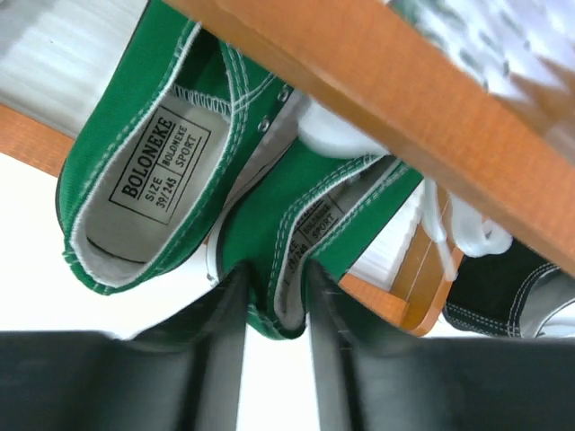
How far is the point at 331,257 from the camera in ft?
0.48

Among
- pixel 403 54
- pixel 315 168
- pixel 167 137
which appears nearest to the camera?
pixel 403 54

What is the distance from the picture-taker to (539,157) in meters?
0.08

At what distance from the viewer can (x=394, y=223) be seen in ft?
0.84

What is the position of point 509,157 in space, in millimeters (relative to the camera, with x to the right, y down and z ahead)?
(49, -13, 77)

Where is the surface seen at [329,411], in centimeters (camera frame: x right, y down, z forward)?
(1.0, 4.7, 8.4)

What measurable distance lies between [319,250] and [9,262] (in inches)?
6.14

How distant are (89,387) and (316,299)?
8.2cm

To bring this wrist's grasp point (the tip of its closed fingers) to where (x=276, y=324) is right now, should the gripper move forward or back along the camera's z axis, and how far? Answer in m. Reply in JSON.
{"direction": "back", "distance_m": 0.020}

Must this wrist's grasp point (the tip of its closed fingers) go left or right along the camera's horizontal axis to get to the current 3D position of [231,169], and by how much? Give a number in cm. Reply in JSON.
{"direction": "left", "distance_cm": 1.9}

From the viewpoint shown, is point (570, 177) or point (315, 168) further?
point (315, 168)

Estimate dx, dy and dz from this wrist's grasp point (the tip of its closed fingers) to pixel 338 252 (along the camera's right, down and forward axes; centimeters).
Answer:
(2.5, -0.6, 0.0)

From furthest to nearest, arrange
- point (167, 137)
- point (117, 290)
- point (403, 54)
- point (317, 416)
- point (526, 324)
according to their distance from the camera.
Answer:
point (317, 416)
point (526, 324)
point (167, 137)
point (117, 290)
point (403, 54)

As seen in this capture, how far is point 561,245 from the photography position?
8.6cm

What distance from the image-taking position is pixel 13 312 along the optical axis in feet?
0.58

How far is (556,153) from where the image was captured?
0.270ft

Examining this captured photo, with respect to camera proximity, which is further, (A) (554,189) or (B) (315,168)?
(B) (315,168)

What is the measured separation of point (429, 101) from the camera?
0.07 metres

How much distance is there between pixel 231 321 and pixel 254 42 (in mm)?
66

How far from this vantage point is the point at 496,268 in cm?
23.5

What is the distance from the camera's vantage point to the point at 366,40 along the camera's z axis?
6.2 centimetres

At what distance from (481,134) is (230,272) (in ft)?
0.28

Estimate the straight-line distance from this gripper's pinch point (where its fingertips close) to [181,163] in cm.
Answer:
7.2

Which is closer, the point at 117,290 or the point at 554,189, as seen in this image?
the point at 554,189

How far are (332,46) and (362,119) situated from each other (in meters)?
0.01

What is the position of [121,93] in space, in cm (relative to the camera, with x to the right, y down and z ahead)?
(-5.9, -4.4, 12.4)

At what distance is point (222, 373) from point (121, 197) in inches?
4.36
